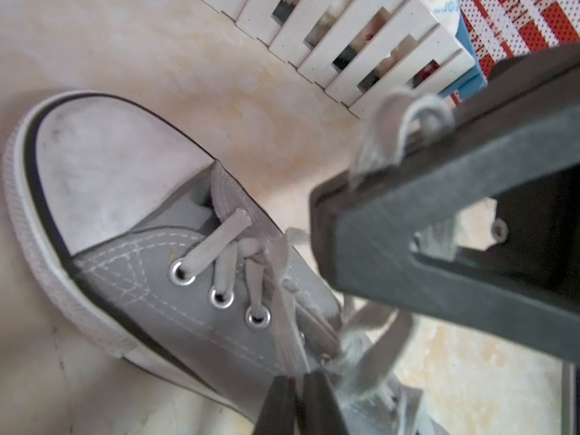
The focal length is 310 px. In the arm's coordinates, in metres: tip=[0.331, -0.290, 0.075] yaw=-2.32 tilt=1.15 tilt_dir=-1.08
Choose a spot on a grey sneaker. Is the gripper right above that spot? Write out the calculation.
Grey sneaker: pixel (163, 261)
Going straight down, the gripper lands at: (246, 399)
Offset right in the picture ≈ -0.042 m
Offset up in the picture ≈ 0.036 m
Picture right, in the arm's axes = (cos(yaw), sin(yaw)) = (cos(-2.32), sin(-2.32)) = (-0.681, -0.732)
Picture up, in the arm's axes = (-sin(yaw), cos(yaw)) = (0.732, -0.681)
Move = offset right * picture right + offset up * picture up = -0.042 * (-0.681, -0.732) + 0.036 * (0.732, -0.681) = (0.055, 0.006) m
Goal = tip + move = (0.331, -0.290) + (0.055, 0.006) = (0.386, -0.284) m
Distance to move = sqrt(0.055^2 + 0.006^2) = 0.055 m
Lined up (within 0.02 m)? 0.055 >= 0.02, so no
